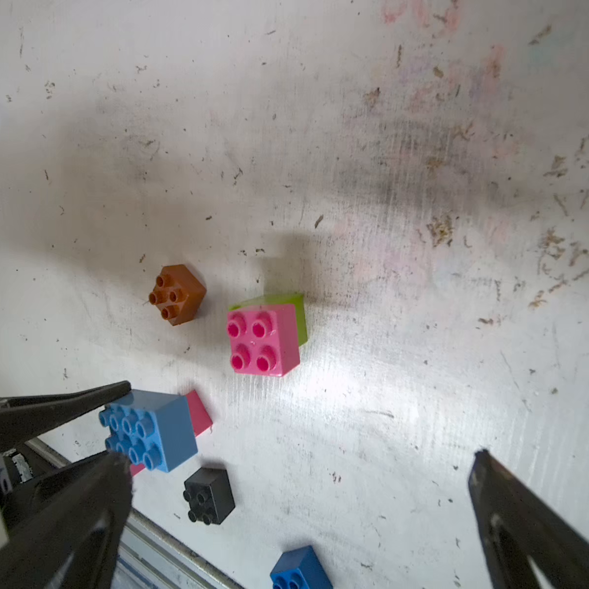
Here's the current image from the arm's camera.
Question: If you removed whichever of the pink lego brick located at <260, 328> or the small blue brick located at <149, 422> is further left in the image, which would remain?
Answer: The pink lego brick

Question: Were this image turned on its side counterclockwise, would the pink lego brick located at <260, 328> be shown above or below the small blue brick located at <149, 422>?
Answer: Above

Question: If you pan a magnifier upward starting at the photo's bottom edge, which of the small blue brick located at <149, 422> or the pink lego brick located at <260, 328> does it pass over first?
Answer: The small blue brick

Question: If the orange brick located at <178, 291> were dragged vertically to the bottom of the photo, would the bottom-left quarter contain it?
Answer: Yes

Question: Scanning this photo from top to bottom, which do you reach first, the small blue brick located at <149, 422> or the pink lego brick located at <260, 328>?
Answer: The pink lego brick

